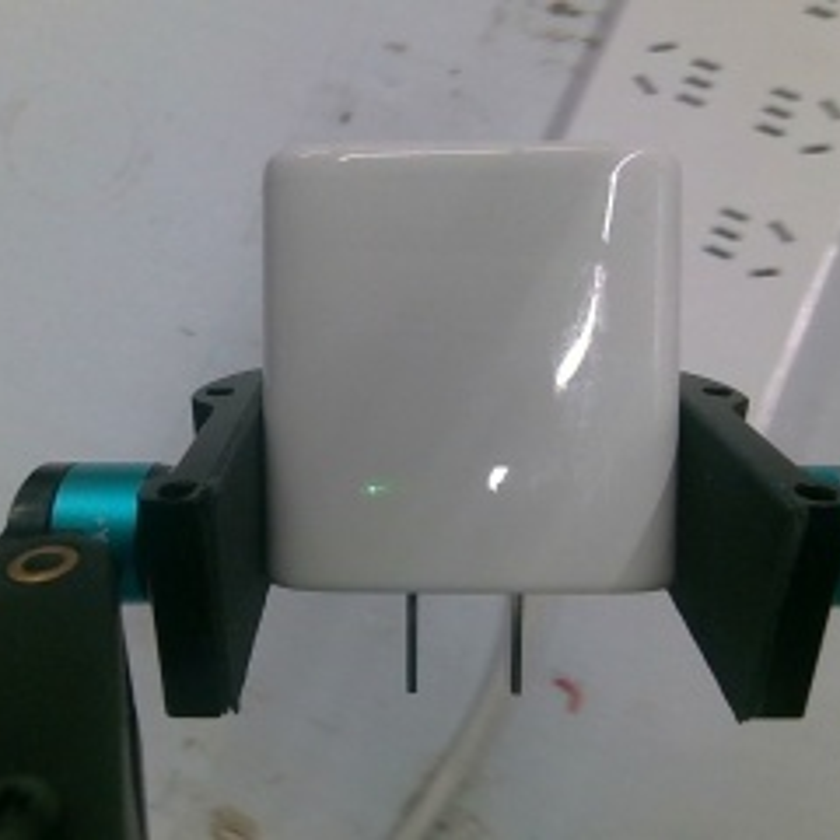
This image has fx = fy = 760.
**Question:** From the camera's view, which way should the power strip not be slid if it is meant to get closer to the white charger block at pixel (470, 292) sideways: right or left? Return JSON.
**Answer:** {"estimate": "right"}

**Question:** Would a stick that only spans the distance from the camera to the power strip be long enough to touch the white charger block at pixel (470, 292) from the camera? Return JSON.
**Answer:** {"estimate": "yes"}

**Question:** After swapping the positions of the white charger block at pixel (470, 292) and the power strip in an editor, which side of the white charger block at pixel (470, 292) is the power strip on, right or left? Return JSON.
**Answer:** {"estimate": "left"}

